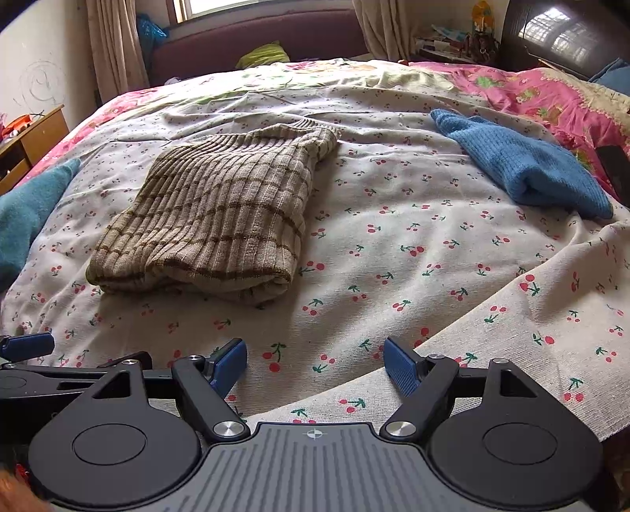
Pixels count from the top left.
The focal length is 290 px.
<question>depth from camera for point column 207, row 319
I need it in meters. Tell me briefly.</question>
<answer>Roughly 0.183 meters from the viewpoint.</answer>
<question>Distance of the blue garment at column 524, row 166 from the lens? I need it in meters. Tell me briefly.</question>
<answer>Approximately 0.227 meters.</answer>
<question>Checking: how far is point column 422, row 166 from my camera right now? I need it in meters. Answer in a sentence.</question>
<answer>Its depth is about 0.305 meters.</answer>
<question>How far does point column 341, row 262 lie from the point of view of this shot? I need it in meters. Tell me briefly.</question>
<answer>0.212 meters.</answer>
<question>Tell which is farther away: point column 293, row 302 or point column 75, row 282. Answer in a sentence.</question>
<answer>That would be point column 75, row 282.</answer>
